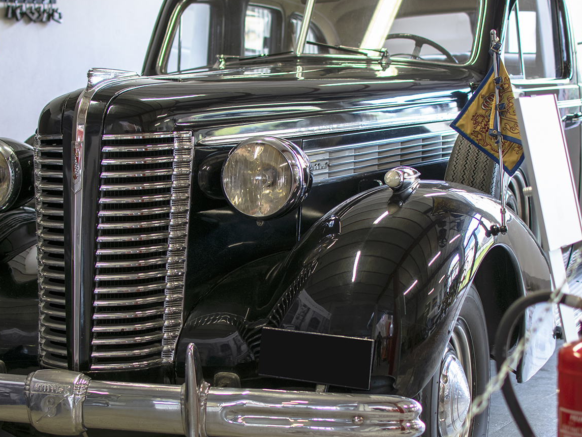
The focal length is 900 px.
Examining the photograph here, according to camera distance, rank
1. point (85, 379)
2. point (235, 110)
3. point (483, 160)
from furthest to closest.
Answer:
point (483, 160) > point (235, 110) > point (85, 379)

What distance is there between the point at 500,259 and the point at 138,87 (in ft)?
3.85

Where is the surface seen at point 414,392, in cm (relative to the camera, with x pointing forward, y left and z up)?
(208, -28, -40)

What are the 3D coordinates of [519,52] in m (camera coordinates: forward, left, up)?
(3.72, -0.91, 0.67)

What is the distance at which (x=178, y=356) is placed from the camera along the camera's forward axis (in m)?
2.23

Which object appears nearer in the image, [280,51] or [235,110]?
[235,110]

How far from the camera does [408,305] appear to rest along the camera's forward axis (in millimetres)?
2076

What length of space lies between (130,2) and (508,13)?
4.79m

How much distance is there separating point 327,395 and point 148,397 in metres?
0.41

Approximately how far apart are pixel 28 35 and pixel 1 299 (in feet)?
15.4

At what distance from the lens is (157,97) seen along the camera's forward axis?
7.76 feet

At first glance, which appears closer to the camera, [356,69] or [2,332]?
[2,332]

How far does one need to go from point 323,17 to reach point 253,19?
457 millimetres

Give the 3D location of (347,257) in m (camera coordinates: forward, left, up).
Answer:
(2.16, -0.13, -0.09)

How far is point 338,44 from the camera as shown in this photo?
3489 mm

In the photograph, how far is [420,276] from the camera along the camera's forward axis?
2.13 m

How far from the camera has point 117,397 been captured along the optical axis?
2.04 metres

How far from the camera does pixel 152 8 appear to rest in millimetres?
7870

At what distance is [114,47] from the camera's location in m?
7.51

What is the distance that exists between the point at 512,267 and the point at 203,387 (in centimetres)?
112

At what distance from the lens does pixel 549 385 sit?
3.97 metres

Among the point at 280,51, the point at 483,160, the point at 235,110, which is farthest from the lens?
the point at 280,51
